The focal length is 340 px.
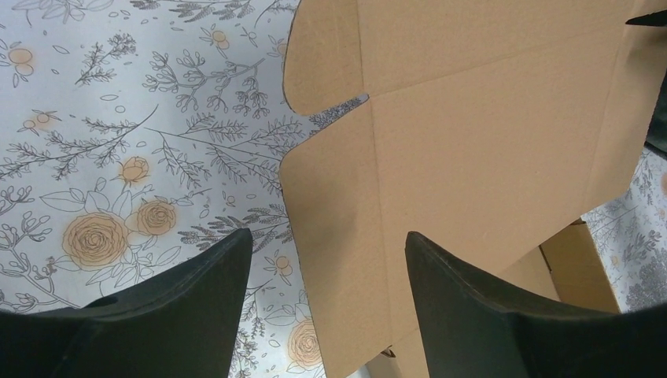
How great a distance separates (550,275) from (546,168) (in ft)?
0.630

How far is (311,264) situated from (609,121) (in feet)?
0.997

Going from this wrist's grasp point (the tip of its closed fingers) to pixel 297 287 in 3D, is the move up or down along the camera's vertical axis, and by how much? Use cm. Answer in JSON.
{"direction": "down", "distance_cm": 6.2}

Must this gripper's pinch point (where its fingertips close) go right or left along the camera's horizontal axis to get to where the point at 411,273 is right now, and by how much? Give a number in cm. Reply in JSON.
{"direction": "right", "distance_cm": 3.3}

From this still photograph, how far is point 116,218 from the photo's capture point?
0.245m

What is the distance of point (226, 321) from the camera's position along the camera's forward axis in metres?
0.113

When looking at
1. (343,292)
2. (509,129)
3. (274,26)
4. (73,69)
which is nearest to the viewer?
(343,292)

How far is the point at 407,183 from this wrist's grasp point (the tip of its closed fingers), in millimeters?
65

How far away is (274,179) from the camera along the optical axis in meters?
0.294

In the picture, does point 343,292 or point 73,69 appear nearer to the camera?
point 343,292

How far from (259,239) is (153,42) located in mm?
181

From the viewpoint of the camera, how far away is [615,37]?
0.257 m

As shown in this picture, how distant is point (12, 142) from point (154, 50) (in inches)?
4.63

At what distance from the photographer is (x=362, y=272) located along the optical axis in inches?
7.66

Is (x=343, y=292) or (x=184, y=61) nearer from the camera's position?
(x=343, y=292)

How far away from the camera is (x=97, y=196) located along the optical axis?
0.793 ft

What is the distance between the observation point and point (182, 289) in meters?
0.082

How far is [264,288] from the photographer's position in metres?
0.277

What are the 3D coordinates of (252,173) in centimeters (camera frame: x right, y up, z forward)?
(-7.0, 1.6, 28.6)

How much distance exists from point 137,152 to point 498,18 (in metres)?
0.259

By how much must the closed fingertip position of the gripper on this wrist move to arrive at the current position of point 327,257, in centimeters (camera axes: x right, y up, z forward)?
(-0.2, -1.4, 2.4)

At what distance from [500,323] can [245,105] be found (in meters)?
0.272

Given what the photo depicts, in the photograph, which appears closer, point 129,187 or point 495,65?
point 495,65

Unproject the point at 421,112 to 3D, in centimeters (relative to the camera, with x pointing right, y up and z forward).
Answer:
(4.6, 4.2, 17.8)

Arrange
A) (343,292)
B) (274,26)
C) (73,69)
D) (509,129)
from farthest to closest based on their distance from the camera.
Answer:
(274,26) > (73,69) > (509,129) > (343,292)

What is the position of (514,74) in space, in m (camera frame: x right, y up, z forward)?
(0.112, 0.074, 0.209)

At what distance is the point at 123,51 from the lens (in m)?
0.261
